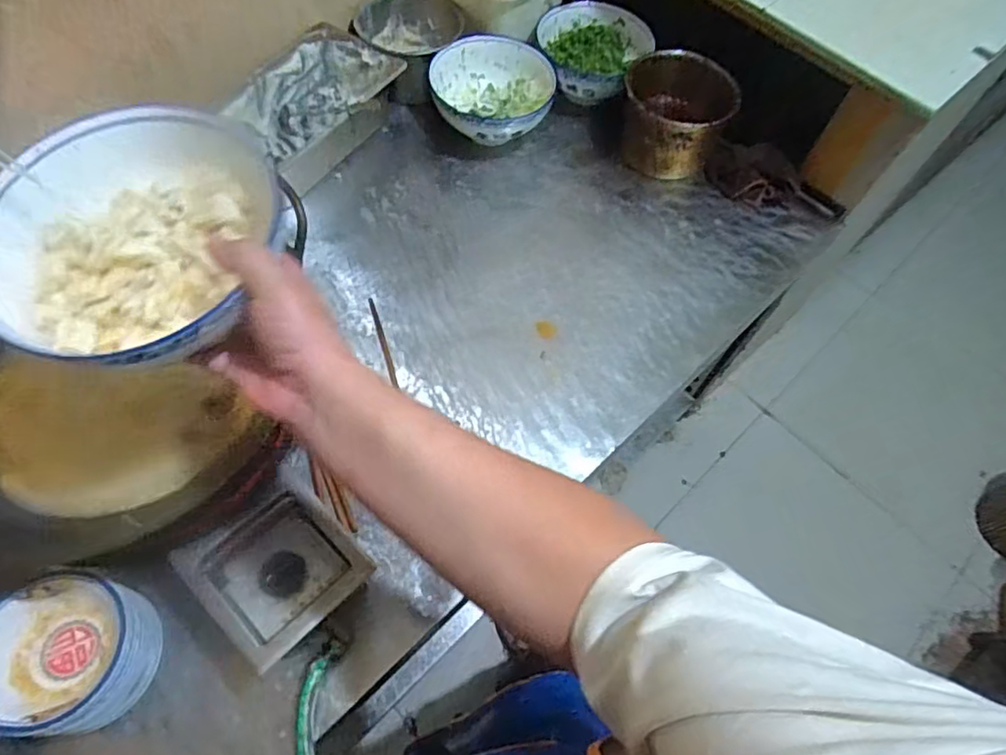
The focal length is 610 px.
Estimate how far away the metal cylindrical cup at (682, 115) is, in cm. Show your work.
Edge pixels: (681, 49), (681, 179)
True size ≈ 20.6 cm
Size in pixels = 179 − 49 = 130 px
Distance = focal length × true size ÷ size in pixels = 610 × 20.6 ÷ 130 = 96.7 cm
